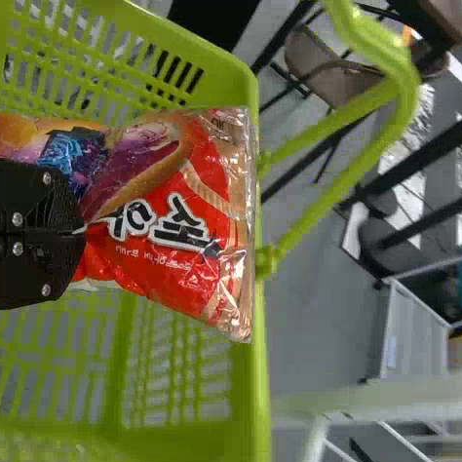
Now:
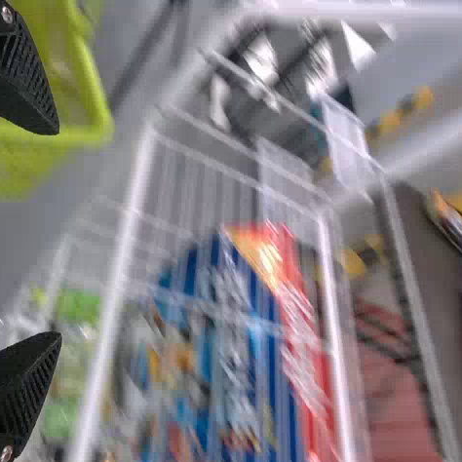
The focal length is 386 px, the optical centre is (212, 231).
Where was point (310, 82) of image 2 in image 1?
[461, 222]
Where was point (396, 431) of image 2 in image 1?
out of view
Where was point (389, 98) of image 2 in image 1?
out of view
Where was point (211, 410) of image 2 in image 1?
out of view
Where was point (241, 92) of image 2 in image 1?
[381, 221]
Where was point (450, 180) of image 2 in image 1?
out of view
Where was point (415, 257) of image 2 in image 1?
out of view
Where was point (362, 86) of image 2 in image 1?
out of view
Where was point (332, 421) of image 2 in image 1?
out of view
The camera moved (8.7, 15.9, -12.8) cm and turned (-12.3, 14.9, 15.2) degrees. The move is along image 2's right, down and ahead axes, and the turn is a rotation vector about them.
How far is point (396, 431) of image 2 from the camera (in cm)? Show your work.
In image 1: out of view, so can't triangulate
Depth ~ 184.8 cm
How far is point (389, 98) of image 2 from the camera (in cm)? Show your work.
In image 1: out of view, so can't triangulate
Depth ~ 189.2 cm
